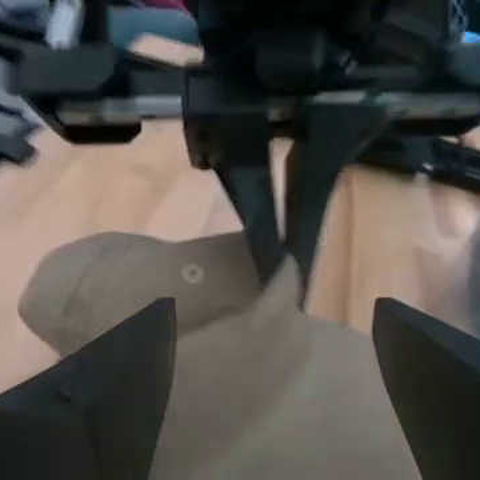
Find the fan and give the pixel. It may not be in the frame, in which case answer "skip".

skip

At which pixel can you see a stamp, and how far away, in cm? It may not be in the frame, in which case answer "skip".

skip

Give a pixel on the hat, and its distance along the optical axis in cm. It may not be in the frame, in which case answer "skip".

(x=122, y=294), 16.9 cm

